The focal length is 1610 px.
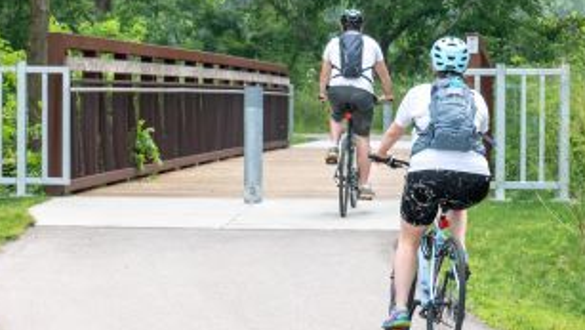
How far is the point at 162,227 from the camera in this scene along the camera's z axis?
12.5m

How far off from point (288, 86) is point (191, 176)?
491 inches

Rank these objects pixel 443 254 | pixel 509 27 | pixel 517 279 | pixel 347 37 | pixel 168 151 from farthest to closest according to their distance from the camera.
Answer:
pixel 509 27 → pixel 168 151 → pixel 347 37 → pixel 517 279 → pixel 443 254

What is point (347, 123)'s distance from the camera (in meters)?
13.2

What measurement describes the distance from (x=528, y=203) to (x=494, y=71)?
121cm

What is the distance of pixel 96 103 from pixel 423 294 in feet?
28.2

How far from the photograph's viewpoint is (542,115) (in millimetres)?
14261

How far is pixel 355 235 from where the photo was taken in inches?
476

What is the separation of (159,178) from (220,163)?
4.49 m

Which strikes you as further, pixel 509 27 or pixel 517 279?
pixel 509 27

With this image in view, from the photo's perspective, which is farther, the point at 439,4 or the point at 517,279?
the point at 439,4

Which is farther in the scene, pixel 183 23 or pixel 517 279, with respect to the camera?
pixel 183 23

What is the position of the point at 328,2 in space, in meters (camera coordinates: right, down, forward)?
(0.92, -4.11, 40.76)

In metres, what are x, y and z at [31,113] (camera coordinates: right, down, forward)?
(-3.05, -0.60, 18.67)

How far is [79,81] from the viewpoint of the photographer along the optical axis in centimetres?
1513

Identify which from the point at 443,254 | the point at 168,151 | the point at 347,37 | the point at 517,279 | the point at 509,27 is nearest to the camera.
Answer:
the point at 443,254

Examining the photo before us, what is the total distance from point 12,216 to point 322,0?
93.3ft

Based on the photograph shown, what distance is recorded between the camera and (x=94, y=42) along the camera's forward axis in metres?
15.3

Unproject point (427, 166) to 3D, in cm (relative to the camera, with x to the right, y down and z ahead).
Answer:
(62, 1, 745)

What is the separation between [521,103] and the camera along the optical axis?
14.4 metres

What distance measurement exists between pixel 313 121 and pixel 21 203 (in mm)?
32307

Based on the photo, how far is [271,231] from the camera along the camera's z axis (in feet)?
40.6

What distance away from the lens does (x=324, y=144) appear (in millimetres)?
33251
